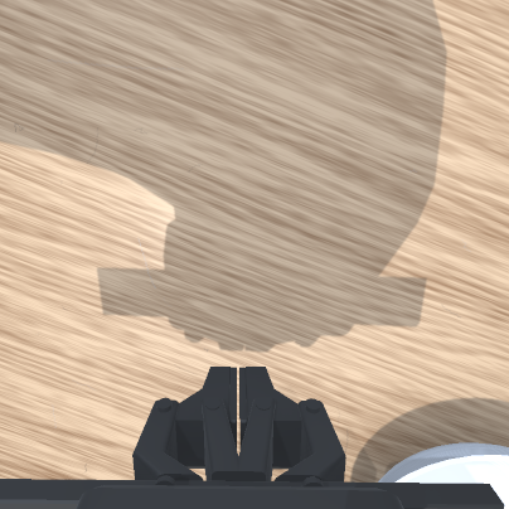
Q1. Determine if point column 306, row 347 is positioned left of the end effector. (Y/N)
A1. N

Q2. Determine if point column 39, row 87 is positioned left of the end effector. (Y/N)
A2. Y

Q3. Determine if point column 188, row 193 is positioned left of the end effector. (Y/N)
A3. Y

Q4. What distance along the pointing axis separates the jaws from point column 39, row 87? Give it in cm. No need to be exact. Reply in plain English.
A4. Projected onto the approach axis, the distance from the fingertips to point column 39, row 87 comes to 2cm.

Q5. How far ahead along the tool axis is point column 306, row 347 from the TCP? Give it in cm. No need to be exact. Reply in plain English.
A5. Looking down the gripper's axis, the fingertips are behind point column 306, row 347 by 2cm.

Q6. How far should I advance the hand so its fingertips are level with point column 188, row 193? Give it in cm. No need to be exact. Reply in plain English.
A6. The approach-axis offset between the TCP and point column 188, row 193 is 2cm.

